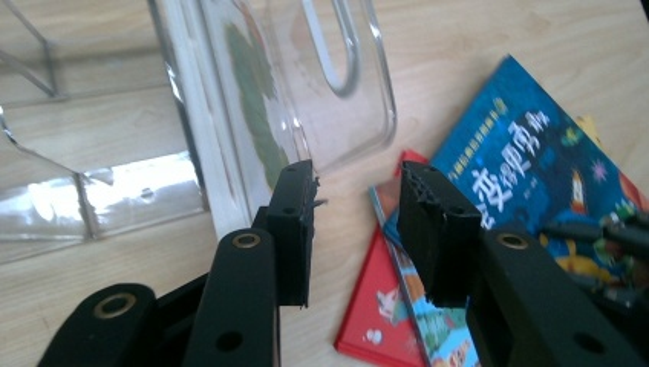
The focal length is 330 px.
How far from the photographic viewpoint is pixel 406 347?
0.868ft

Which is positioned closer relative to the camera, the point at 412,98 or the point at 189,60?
the point at 189,60

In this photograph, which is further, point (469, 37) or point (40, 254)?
point (469, 37)

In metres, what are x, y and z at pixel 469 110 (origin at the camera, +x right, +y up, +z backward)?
(0.127, 0.064, -0.292)

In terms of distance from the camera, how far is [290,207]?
0.08 meters

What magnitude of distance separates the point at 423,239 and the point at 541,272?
1.21 inches

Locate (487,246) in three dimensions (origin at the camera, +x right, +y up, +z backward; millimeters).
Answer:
(35, -13, -70)

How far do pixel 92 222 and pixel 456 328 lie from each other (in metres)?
0.28

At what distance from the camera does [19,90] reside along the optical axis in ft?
0.73

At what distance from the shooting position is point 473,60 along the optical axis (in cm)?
33.9

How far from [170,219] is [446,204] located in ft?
0.70

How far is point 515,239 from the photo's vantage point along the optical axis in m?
0.07

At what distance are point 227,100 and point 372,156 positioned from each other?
0.567 feet

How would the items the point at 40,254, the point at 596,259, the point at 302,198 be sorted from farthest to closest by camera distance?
the point at 596,259 > the point at 40,254 > the point at 302,198

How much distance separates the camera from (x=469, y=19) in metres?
0.34

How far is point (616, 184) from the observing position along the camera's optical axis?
332 mm

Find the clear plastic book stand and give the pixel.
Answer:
[253, 92]

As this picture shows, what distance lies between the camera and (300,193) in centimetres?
9.0
